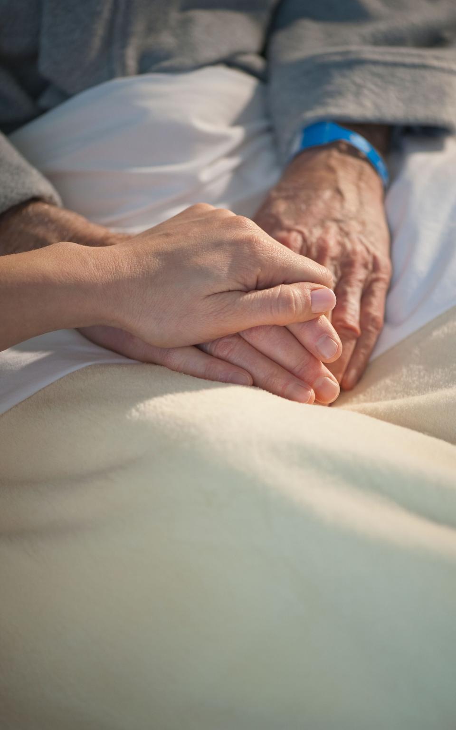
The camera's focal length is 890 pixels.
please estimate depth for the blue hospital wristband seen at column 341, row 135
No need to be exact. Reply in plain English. 24 in.
